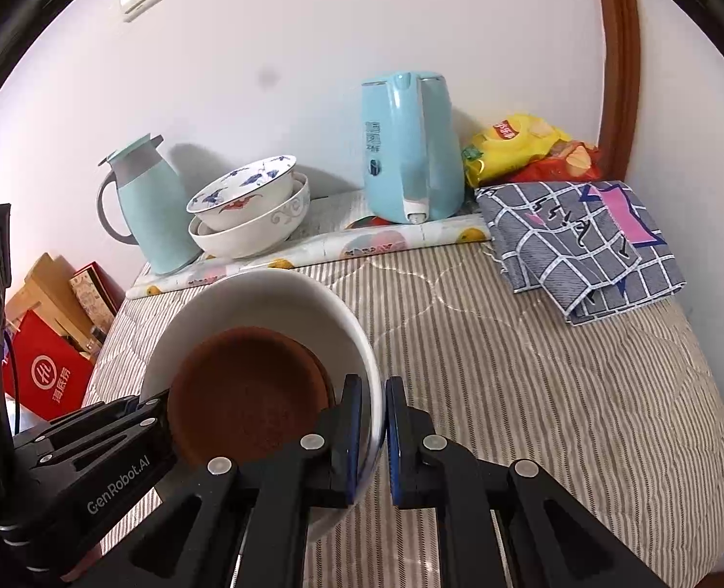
* **sensor-to-striped quilted bed at 537,375 distance:** 23.1 centimeters
* **the spot at pixel 147,335 distance to camera:** 36.5 centimeters
* **which farther the spot at pixel 514,205 vs the spot at pixel 293,342:** the spot at pixel 514,205
